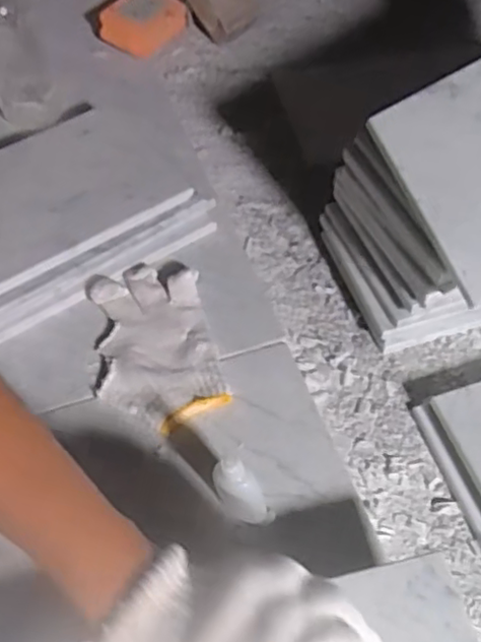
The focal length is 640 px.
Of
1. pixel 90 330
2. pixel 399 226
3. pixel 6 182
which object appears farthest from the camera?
pixel 6 182

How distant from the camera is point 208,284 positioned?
0.64 m

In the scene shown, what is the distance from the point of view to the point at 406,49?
2.751 feet

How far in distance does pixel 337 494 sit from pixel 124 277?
0.29 m

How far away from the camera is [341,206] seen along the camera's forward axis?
2.067 feet

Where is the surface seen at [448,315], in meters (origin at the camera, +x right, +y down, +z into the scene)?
(0.187, -0.002, 0.582)

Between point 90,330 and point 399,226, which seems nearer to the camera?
point 399,226

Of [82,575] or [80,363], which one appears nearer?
[82,575]

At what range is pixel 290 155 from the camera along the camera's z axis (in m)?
0.78

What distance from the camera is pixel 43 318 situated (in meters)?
0.61

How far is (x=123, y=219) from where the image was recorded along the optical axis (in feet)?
2.09

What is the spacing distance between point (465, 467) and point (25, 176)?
490mm

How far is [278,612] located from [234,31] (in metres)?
0.77

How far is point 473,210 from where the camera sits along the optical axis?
19.34 inches

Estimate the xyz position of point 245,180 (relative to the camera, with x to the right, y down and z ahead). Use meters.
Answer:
(0.008, -0.138, 0.742)

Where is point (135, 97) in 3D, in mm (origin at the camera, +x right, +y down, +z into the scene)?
(-115, -240, 833)

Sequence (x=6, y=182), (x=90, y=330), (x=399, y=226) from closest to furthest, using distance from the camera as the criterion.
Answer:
(x=399, y=226), (x=90, y=330), (x=6, y=182)

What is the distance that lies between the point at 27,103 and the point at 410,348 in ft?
1.58

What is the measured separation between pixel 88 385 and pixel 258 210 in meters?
0.27

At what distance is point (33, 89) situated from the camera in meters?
0.77

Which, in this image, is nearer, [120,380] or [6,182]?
[120,380]

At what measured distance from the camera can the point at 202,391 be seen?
547mm

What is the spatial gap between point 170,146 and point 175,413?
34.4 cm
